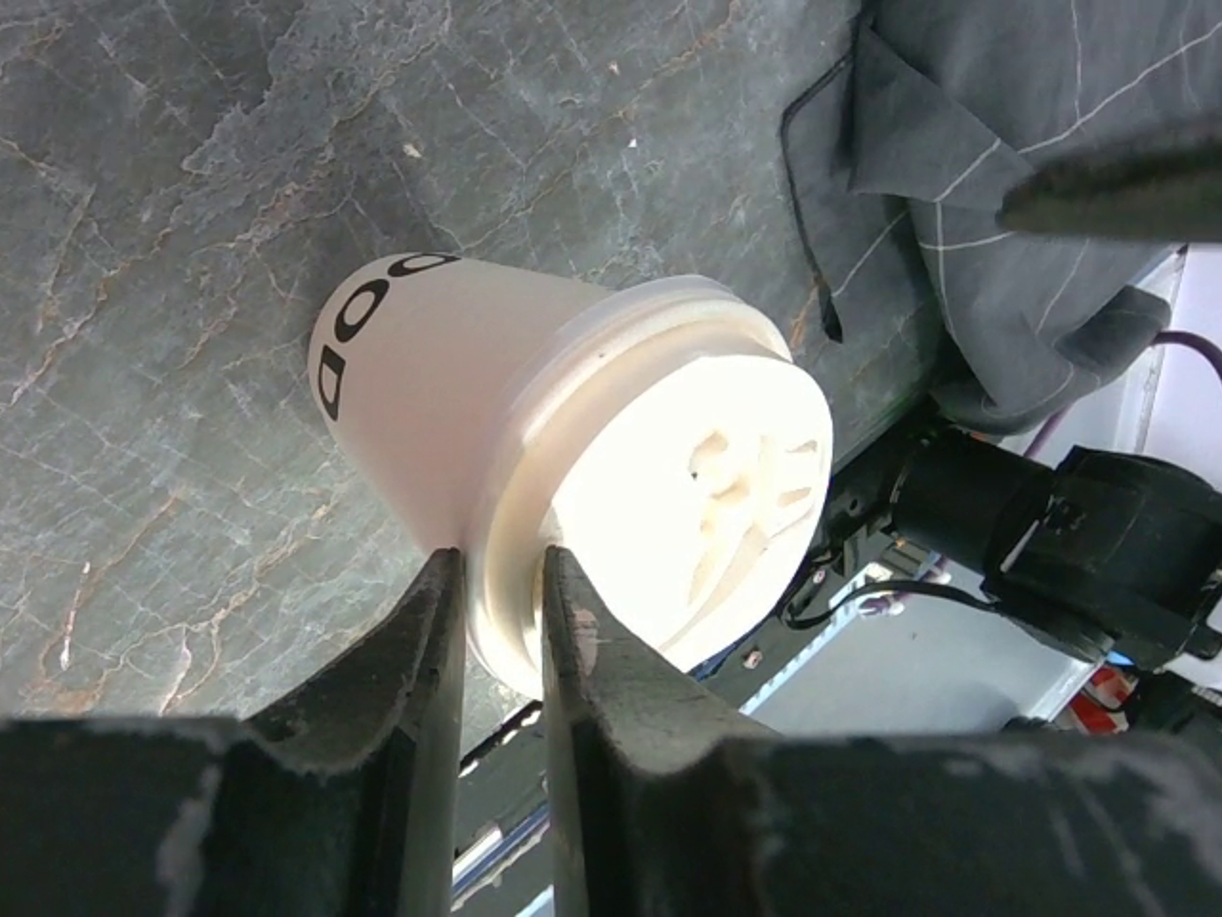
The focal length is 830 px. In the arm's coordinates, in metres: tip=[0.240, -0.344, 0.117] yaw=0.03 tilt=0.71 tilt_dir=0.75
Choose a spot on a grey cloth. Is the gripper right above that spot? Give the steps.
Grey cloth: at (978, 85)
Going straight down, the gripper lands at: (405, 484)
Error right in the picture ≈ 0.233 m
Error up in the picture ≈ 0.077 m
Picture right, in the arm's axes = (cos(yaw), sin(yaw)) = (cos(0.03), sin(0.03)) = (1.000, 0.030)
Picture up, in the arm's axes = (-sin(yaw), cos(yaw)) = (-0.030, 1.000)
Move = error right * picture right + error up * picture up = 0.233 * (1.000, 0.030) + 0.077 * (-0.030, 1.000) = (0.231, 0.084) m
New position = tip + move = (0.240, -0.344) + (0.231, 0.084) = (0.471, -0.260) m
Length of the move = sqrt(0.231^2 + 0.084^2) = 0.246 m
Lined up (within 0.02 m)? 0.246 >= 0.02, so no
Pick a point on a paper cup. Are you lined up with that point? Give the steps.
Paper cup: at (556, 411)
Going straight down, the gripper lands at: (405, 484)
Error right in the picture ≈ 0.008 m
Error up in the picture ≈ 0.030 m
Picture right, in the arm's axes = (cos(yaw), sin(yaw)) = (cos(0.03), sin(0.03)) = (1.000, 0.030)
Picture up, in the arm's axes = (-sin(yaw), cos(yaw)) = (-0.030, 1.000)
Move = error right * picture right + error up * picture up = 0.008 * (1.000, 0.030) + 0.030 * (-0.030, 1.000) = (0.007, 0.030) m
New position = tip + move = (0.240, -0.344) + (0.007, 0.030) = (0.247, -0.314) m
Length of the move = sqrt(0.007^2 + 0.030^2) = 0.031 m
Lined up (within 0.02 m)? 0.031 >= 0.02, so no
